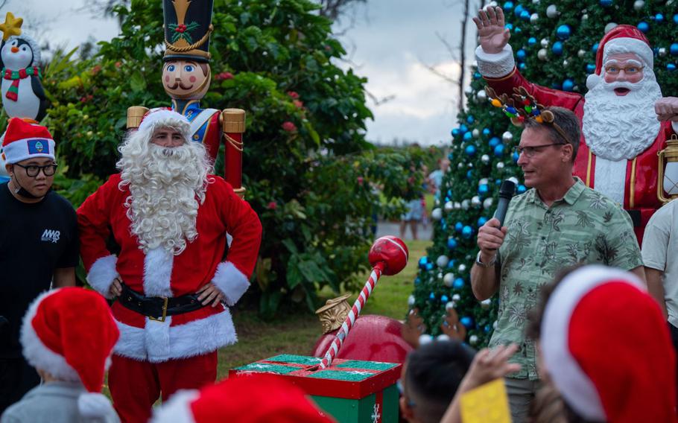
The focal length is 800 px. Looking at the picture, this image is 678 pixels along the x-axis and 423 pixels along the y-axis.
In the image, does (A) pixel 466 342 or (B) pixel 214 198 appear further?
(A) pixel 466 342

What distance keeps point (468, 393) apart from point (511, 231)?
1730mm

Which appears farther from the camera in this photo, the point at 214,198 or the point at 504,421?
the point at 214,198

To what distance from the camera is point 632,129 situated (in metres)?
4.70

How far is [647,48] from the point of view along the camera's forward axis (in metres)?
4.81

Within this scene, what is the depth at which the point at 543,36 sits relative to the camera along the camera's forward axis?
5977 mm

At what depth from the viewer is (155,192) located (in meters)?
4.12

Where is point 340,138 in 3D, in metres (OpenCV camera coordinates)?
(0.02, -0.91, 9.88)

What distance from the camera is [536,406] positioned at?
2150 mm

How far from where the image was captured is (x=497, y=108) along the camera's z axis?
6090 mm

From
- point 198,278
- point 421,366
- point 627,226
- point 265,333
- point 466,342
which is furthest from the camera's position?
point 265,333

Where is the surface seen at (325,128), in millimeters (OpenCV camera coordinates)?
(-157, -1000, 9578)

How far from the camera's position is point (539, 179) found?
3.49 m

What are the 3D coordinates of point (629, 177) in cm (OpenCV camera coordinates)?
(171, -20, 468)

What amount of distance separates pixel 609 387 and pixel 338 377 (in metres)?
2.60

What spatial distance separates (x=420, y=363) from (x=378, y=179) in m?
7.25

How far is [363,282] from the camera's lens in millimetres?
10930

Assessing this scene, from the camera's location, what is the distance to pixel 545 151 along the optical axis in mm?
3486

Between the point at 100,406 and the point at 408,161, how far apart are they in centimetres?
789

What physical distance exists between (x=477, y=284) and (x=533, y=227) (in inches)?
13.9

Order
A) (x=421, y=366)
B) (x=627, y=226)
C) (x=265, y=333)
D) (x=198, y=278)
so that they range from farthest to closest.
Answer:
(x=265, y=333) > (x=198, y=278) > (x=627, y=226) > (x=421, y=366)

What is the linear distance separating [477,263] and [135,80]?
552 centimetres

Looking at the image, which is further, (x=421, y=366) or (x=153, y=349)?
(x=153, y=349)
